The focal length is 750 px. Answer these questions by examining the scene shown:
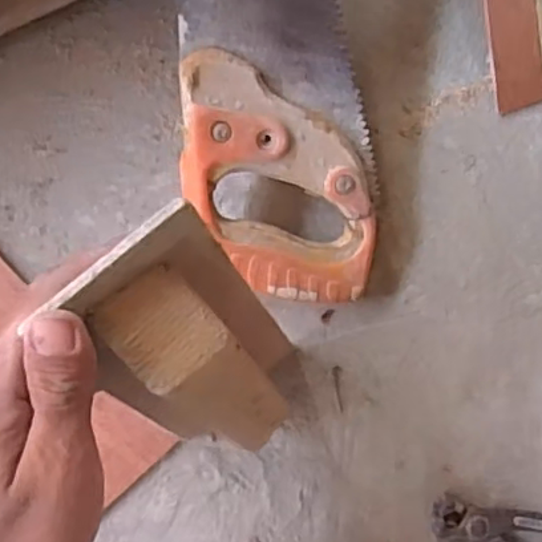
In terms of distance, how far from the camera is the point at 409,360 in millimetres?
478

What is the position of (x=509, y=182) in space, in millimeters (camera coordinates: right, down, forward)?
(158, -59, 486)

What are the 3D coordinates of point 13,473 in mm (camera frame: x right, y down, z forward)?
(-85, 68, 258)

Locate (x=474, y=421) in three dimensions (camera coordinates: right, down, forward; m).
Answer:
(0.134, 0.099, 0.480)

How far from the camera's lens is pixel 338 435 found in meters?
0.475

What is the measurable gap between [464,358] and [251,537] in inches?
6.95

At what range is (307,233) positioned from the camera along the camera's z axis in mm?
474

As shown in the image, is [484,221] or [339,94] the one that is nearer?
[339,94]

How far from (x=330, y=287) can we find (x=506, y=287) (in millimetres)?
125

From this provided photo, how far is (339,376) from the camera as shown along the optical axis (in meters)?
0.476

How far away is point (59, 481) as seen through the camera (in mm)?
257

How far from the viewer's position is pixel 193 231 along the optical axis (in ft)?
0.947

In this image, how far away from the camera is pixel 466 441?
1.569ft

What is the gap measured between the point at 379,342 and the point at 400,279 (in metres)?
0.043

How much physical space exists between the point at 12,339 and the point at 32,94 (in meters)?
0.247

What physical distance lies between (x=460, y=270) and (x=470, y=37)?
15.3 cm

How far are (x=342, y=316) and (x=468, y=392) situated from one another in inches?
3.83

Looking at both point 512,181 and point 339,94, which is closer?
point 339,94

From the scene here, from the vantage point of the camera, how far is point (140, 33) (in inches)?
18.80

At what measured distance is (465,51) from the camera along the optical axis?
19.16 inches
